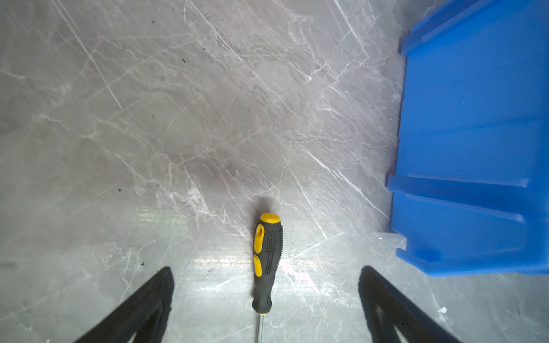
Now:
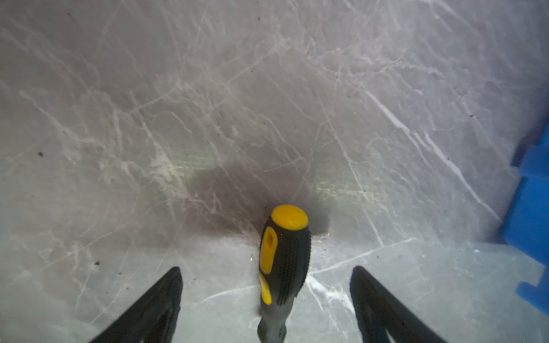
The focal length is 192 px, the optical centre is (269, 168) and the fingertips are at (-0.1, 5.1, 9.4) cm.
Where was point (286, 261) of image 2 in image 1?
[269, 244]
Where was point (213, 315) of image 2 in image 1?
[220, 300]
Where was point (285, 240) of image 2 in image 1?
[268, 230]
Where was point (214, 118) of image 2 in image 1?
[226, 166]
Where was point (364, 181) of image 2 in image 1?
[310, 198]
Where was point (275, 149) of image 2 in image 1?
[260, 182]
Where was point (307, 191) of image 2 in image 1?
[279, 205]
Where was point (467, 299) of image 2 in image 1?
[383, 273]
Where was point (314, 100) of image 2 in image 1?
[279, 155]
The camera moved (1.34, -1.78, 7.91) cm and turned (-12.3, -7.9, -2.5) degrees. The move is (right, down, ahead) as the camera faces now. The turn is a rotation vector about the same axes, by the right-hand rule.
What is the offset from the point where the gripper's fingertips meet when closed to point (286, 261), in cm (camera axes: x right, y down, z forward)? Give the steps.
Same point in image 1: (269, 244)
Lens distortion: small
Without the rotation = (269, 244) rotated by (12.3, 7.9, 2.5) degrees = (293, 200)
Parallax in y = 200 - 261 = -61 px
Pixels from centre = 200 - 168 = 32 px
Depth = (focal length * move down - pixels from centre * move ahead) / parallax = (192 * (-1.78) - 32 * 7.91) / (-61) = (-341.76 - 253.12) / (-61) = -594.88 / (-61) = 9.8 cm
Right of the camera ≈ 0.9 cm
Down from the camera ≈ 4.4 cm
From the fingertips = (right, down, depth) - fingertips = (0.9, 4.4, 9.8) - (-0.1, 5.1, 9.4) = (1.0, -0.7, 0.4) cm
Between the fingers? maybe
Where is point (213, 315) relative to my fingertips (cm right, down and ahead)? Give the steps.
Same point in image 1: (220, 300)
Lens distortion: small
Without the rotation = (220, 300) rotated by (12.3, 7.9, 2.5) degrees = (247, 243)
Parallax in y = 243 - 315 = -72 px
Pixels from centre = 243 - 168 = 75 px
Depth = (focal length * move down - pixels from centre * move ahead) / parallax = (192 * (-1.78) - 75 * 7.91) / (-72) = (-341.76 - 593.25) / (-72) = -935.01 / (-72) = 13.0 cm
Right of the camera ≈ -3.8 cm
Down from the camera ≈ 9.3 cm
From the fingertips = (right, down, depth) - fingertips = (-3.8, 9.3, 13.0) - (-0.1, 5.1, 9.4) = (-3.7, 4.2, 3.6) cm
Between the fingers? no
